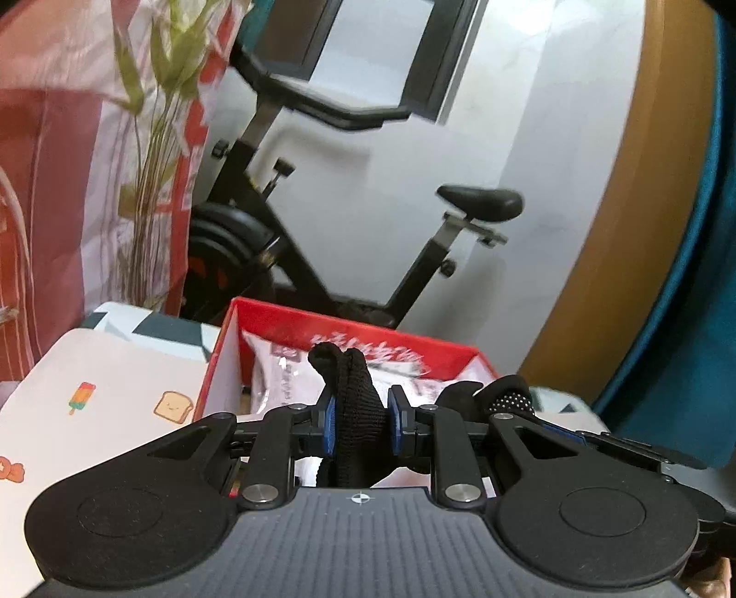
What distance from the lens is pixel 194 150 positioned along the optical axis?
0.595m

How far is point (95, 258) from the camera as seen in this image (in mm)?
379

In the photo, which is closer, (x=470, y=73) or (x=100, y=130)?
(x=100, y=130)

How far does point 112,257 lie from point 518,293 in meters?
0.949

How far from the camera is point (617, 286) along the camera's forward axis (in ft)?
2.099

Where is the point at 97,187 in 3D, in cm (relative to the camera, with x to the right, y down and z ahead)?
(-34.3, -15.8, 32.8)

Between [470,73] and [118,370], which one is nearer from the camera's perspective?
[118,370]

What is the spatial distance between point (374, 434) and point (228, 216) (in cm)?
81.0

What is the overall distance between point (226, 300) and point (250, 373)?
57.0 centimetres

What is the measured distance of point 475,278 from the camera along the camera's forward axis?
1149mm

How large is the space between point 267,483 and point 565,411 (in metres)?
0.709

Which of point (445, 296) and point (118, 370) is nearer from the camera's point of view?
point (118, 370)

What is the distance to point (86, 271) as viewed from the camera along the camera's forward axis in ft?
1.186

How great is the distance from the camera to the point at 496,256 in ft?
3.449

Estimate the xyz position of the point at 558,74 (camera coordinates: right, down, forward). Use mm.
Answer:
(644, -771, 790)

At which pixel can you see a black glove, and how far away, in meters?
(357, 405), 0.124 meters

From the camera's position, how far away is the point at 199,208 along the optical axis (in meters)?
0.781

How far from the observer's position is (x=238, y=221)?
810 mm
